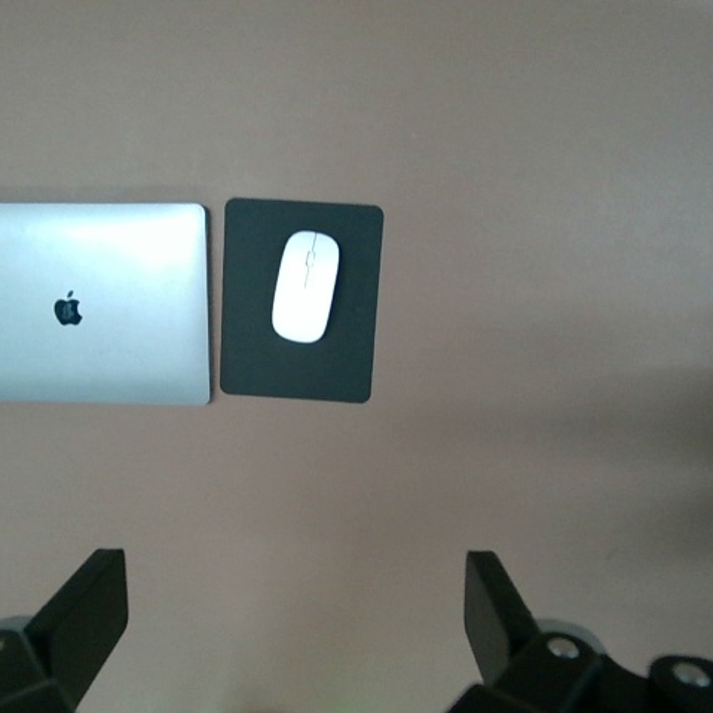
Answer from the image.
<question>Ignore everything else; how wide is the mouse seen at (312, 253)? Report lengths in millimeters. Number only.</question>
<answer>59</answer>
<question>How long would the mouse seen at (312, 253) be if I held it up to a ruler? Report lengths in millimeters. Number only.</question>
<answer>112</answer>
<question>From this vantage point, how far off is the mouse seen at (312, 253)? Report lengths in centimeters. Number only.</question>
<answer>58.1</answer>
